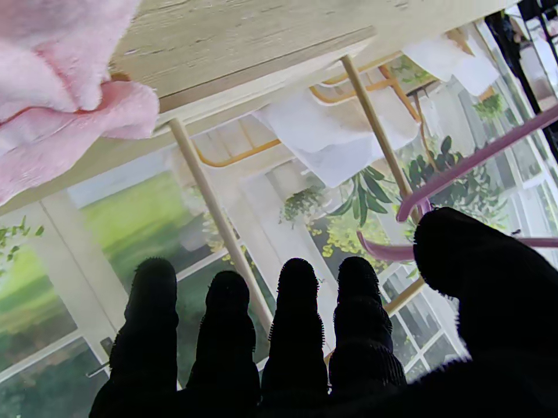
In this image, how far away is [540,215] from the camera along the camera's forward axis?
0.832 meters

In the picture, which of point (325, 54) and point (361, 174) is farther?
point (361, 174)

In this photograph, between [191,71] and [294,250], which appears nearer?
[191,71]

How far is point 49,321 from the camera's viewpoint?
1.700 feet

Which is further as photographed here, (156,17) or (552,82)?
(552,82)

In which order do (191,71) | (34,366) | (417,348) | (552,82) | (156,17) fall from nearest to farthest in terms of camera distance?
1. (156,17)
2. (191,71)
3. (34,366)
4. (417,348)
5. (552,82)

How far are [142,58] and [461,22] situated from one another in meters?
0.746

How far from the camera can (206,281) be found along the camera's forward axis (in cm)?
58.5

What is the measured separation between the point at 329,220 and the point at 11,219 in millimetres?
546

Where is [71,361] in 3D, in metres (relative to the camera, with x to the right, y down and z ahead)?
(-0.328, 0.244, 0.519)

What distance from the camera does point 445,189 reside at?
781mm

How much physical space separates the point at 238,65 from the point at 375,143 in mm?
482

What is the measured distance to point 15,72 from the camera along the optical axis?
150 millimetres

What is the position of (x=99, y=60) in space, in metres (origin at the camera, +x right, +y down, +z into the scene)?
(-0.093, -0.077, 0.170)

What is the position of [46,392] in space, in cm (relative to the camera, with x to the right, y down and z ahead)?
(-35.8, 28.4, 50.5)

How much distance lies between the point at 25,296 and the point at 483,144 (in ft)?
3.314

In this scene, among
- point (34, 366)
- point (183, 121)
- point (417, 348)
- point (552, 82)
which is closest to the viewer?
point (183, 121)

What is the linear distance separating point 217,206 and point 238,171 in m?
0.260

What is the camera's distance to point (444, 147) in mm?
769

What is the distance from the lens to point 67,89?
18.2 cm

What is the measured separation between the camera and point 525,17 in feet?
10.801

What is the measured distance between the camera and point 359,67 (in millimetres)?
664

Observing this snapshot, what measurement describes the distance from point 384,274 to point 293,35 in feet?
1.766
